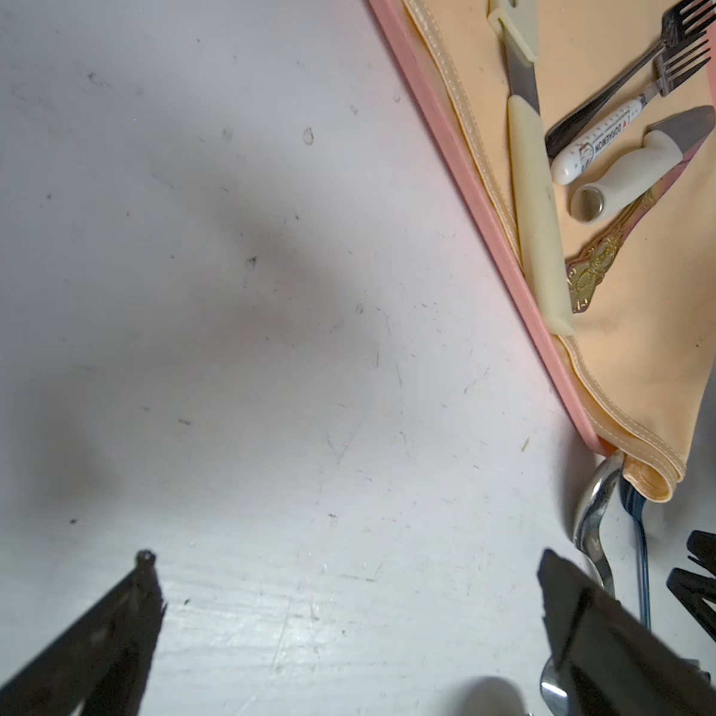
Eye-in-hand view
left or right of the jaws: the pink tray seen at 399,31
I'd say right.
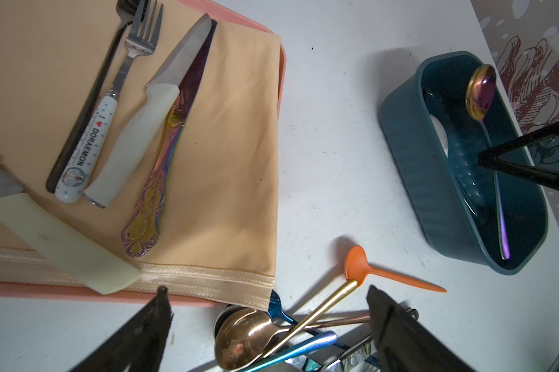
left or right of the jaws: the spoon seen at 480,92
I'd say right.
